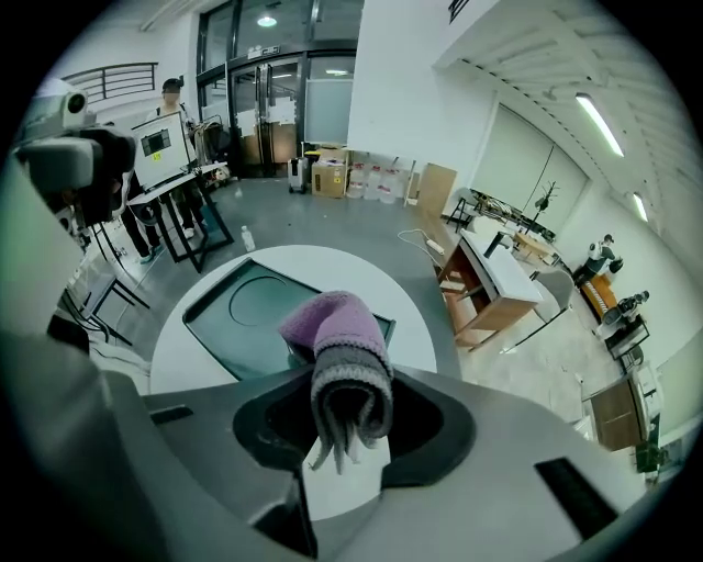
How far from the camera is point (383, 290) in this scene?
332 mm

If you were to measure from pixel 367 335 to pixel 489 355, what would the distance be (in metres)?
1.768

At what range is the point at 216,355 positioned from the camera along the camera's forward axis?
14.2cm

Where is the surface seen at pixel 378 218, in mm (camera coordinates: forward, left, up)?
(2008, -290, 826)

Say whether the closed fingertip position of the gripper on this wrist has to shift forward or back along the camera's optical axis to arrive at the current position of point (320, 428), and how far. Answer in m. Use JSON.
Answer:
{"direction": "back", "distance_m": 0.037}

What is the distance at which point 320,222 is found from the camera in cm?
179.8

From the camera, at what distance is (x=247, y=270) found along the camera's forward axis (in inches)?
8.95

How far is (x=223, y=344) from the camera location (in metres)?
0.152

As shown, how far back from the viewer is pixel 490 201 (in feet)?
8.104

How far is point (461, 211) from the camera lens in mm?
2443

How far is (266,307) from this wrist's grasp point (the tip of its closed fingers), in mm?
138

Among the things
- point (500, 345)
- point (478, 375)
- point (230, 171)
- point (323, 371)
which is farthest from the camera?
point (230, 171)

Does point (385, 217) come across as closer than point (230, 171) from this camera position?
Yes

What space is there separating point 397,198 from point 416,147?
37.20 inches

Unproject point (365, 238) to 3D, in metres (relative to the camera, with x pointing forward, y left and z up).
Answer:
(1.652, -0.099, 0.462)

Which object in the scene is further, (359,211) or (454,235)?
(454,235)

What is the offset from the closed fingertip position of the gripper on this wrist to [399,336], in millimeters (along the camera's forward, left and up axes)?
(157, -80, -34)

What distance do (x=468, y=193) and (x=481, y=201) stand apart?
39.0 centimetres

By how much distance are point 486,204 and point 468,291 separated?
8.492 ft

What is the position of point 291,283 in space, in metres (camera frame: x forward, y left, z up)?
(0.219, 0.088, 0.000)

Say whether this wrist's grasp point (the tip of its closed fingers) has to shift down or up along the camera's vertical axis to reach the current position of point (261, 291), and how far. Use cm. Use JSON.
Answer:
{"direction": "up", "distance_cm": 4.3}

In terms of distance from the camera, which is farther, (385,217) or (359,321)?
(385,217)

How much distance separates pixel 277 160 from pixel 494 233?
14.309 feet

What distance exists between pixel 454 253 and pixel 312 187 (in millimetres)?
2221

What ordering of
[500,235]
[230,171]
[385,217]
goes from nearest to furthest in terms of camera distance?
[500,235], [385,217], [230,171]

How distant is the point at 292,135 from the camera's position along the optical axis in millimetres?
2409

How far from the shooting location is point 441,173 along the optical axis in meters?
2.395
